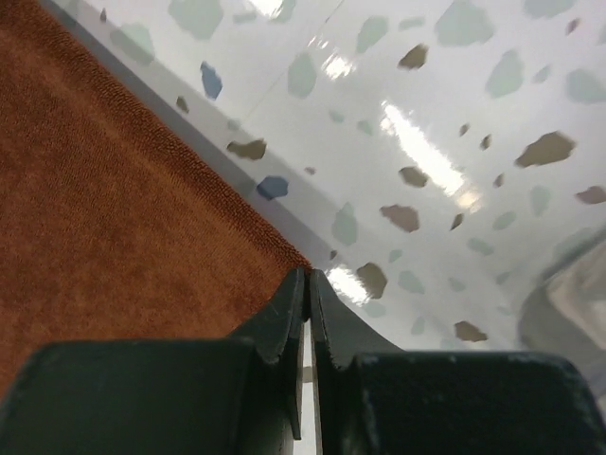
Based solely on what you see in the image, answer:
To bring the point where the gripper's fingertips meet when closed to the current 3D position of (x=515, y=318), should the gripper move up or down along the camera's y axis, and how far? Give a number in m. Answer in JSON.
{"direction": "down", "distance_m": 0.027}

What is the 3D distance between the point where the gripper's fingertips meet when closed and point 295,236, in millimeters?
47

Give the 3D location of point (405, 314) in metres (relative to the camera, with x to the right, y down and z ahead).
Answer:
(0.052, 0.044, 0.203)

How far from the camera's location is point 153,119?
0.174 meters

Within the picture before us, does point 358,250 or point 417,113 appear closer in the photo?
point 417,113

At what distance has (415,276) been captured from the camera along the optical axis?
19.5cm

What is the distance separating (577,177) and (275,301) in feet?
0.511

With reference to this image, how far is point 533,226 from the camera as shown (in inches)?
7.10

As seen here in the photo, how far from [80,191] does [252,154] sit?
0.088 m

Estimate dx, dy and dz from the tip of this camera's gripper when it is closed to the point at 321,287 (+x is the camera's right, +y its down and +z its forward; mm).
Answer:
(5, -1, -31)

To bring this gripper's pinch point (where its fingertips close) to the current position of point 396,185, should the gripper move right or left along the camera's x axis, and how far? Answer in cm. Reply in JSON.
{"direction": "right", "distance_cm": 4.3}

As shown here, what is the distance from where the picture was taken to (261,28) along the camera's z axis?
16.2 centimetres

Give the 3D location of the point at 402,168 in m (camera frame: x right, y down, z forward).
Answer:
(0.044, -0.031, 0.177)

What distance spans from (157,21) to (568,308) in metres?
0.238

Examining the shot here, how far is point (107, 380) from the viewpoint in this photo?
3.2 cm

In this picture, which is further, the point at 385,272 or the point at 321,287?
the point at 385,272

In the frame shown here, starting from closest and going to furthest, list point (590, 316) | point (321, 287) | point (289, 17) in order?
1. point (321, 287)
2. point (289, 17)
3. point (590, 316)

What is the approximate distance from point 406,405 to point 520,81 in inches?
6.84

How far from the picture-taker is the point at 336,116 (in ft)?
0.564

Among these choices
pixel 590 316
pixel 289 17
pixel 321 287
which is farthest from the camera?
pixel 590 316

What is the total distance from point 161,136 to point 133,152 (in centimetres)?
1.6

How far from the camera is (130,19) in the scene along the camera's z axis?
166mm

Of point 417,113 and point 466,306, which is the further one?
point 466,306

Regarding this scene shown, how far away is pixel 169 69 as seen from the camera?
17.2 cm

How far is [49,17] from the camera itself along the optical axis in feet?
0.540

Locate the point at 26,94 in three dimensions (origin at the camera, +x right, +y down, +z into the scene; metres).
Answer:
(-0.132, -0.065, 0.172)

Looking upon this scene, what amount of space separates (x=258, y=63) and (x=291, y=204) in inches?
2.62
